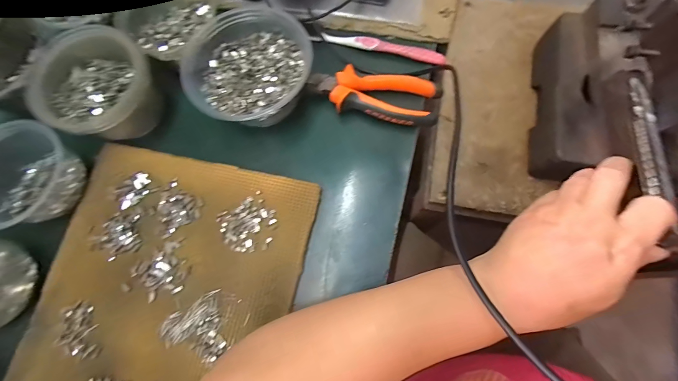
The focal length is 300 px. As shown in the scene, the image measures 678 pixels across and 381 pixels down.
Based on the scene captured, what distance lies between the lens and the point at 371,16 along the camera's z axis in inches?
14.91

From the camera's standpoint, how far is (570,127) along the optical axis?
300 mm

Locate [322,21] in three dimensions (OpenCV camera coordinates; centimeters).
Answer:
(-2.1, -21.4, 37.9)

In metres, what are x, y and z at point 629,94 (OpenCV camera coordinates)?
(0.244, -0.080, 0.251)

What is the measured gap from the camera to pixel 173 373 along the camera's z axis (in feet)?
0.96

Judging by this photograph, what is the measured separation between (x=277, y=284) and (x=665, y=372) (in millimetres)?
1231

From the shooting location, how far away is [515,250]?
220mm

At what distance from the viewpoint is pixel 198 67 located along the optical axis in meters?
0.35

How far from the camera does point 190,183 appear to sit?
0.33 m

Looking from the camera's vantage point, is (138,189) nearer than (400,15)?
Yes

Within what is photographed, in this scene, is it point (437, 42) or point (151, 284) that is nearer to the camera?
point (151, 284)

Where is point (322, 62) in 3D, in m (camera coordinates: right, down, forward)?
(-0.020, -0.157, 0.367)

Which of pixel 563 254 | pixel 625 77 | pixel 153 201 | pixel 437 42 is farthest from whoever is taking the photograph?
pixel 437 42

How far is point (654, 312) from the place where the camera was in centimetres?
89.3

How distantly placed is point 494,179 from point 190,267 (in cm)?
34.9

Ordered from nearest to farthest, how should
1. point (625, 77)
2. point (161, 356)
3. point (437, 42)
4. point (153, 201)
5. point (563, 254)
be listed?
1. point (563, 254)
2. point (625, 77)
3. point (161, 356)
4. point (153, 201)
5. point (437, 42)

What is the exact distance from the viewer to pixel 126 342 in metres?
0.30

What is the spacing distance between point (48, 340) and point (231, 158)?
0.26 m

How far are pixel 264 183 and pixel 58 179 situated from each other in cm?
21.9

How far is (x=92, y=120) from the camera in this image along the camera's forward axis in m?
0.31

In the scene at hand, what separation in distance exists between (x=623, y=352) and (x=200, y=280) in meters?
1.24

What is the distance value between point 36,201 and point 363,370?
382mm

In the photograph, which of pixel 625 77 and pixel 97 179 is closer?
pixel 625 77
